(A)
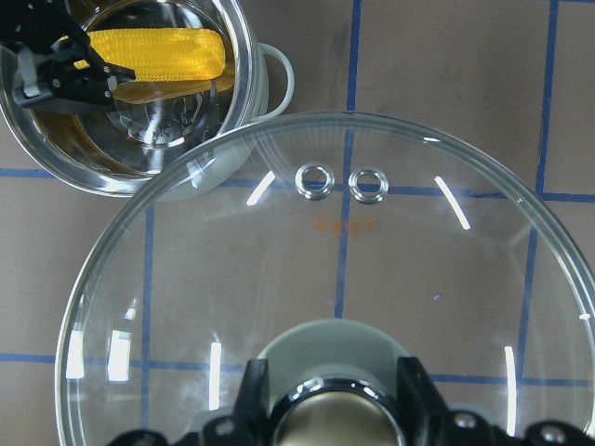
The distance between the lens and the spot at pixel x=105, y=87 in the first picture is 0.338 m.
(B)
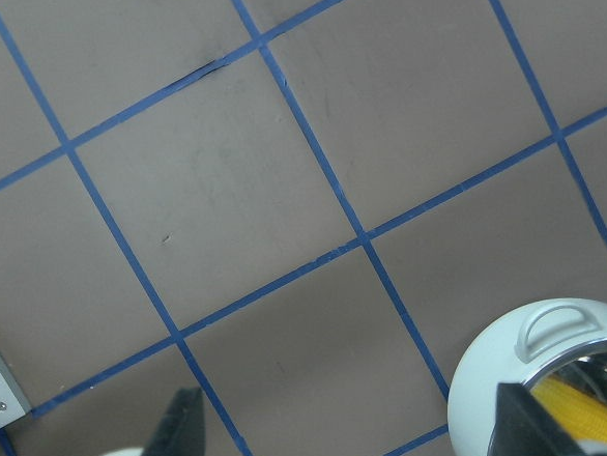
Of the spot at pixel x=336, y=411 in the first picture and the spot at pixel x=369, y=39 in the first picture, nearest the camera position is the spot at pixel x=336, y=411 in the first picture.
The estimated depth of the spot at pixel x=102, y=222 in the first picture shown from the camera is 0.530 m.
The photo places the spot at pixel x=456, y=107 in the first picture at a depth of 0.514 m.
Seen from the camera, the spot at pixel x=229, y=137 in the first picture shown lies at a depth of 0.194 m.
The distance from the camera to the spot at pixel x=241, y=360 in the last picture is 0.543 m.
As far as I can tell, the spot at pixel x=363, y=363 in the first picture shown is 0.148 m from the camera.
